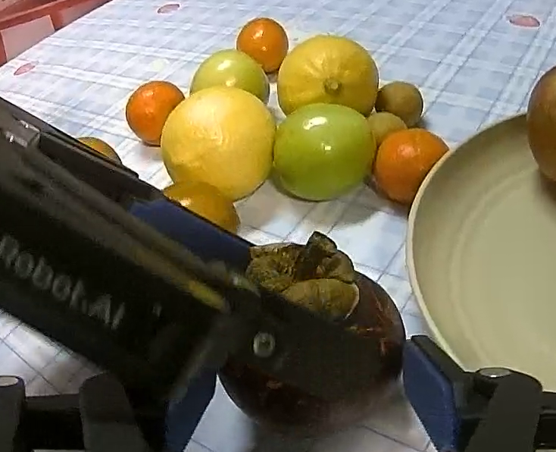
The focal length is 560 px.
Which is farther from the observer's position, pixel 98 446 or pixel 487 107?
pixel 487 107

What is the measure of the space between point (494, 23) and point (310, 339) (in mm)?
357

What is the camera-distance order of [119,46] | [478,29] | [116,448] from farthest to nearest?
[119,46] > [478,29] > [116,448]

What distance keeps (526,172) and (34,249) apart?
0.230 metres

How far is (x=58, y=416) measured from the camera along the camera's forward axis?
0.282ft

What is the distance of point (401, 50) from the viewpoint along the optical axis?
0.380 m

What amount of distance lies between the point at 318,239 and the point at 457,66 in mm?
253

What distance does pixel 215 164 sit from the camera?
0.831ft

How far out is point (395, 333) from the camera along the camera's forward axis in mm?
139

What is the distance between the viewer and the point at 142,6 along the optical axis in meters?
0.575

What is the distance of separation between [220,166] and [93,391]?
0.170m

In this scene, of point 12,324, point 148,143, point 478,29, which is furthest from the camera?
point 478,29

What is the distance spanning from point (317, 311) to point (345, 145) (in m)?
0.132

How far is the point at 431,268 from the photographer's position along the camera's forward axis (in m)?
0.217

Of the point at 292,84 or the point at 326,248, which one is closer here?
the point at 326,248

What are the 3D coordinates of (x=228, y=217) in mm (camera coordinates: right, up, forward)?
(-22, 4, 246)

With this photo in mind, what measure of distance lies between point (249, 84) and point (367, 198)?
99 mm

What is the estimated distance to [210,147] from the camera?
253 mm

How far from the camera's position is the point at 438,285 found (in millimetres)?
213

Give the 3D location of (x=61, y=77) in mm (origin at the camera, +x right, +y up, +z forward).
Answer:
(-193, 130, 467)

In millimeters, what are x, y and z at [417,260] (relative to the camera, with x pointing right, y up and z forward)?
(52, -13, 208)

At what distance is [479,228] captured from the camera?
0.237 metres

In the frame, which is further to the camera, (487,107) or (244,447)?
(487,107)
